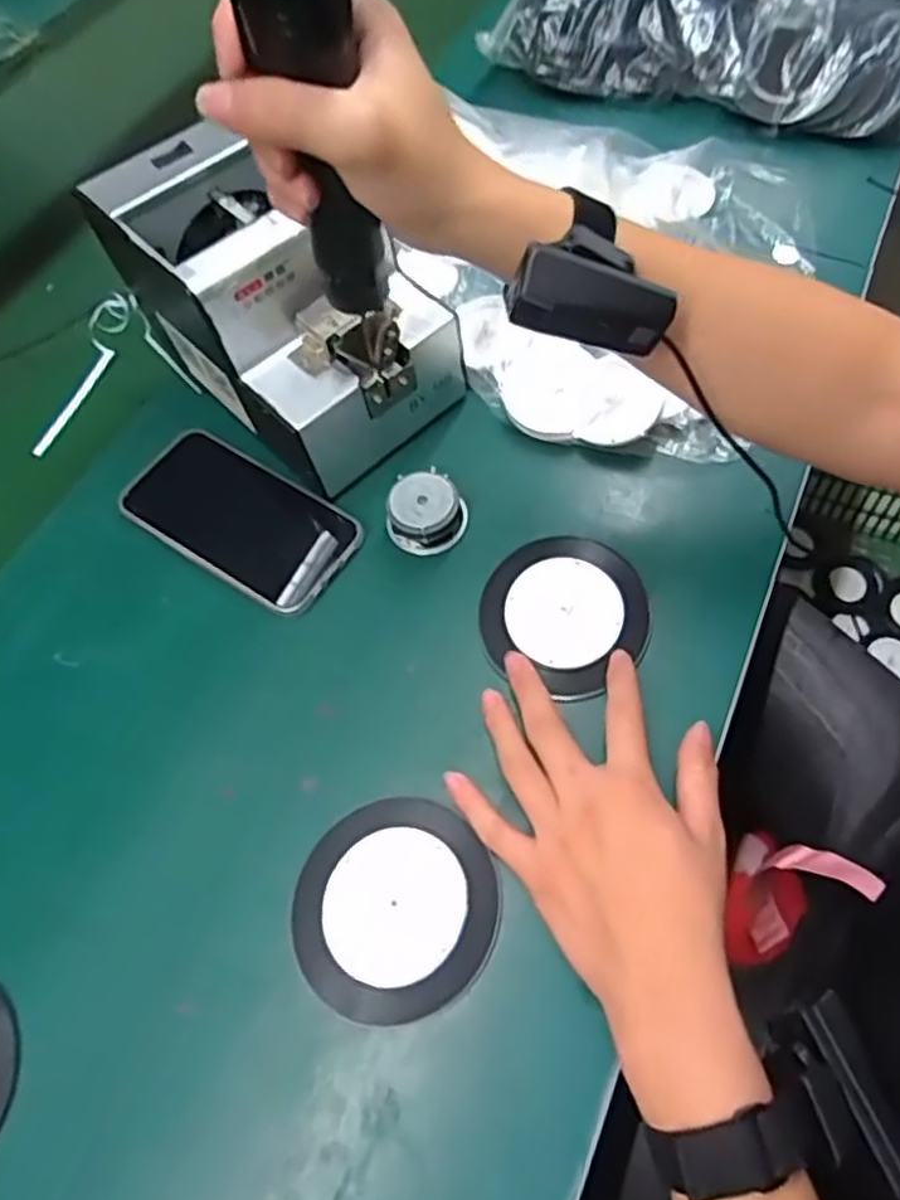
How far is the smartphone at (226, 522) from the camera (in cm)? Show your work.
Edge pixels: (147, 468), (331, 580)
Real span across the line of sight ≈ 13.6 cm
Apparent span = √((331 − 147)² + (580 − 468)²) = 215 px
Focal length ≈ 790 px
Distance = focal length × real span / apparent span = 790 × 13.6 / 215 = 50.0 cm
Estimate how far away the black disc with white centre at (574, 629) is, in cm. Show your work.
Edge pixels: (479, 619), (649, 619)
Real span across the line of sight ≈ 10.1 cm
Apparent span = 649 − 479 = 170 px
Distance = focal length × real span / apparent span = 790 × 10.1 / 170 = 46.9 cm
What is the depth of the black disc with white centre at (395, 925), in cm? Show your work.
Edge pixels: (395, 798), (395, 1026)
Real span across the line of sight ≈ 11.3 cm
Apparent span = 1026 − 798 = 228 px
Distance = focal length × real span / apparent span = 790 × 11.3 / 228 = 39.2 cm
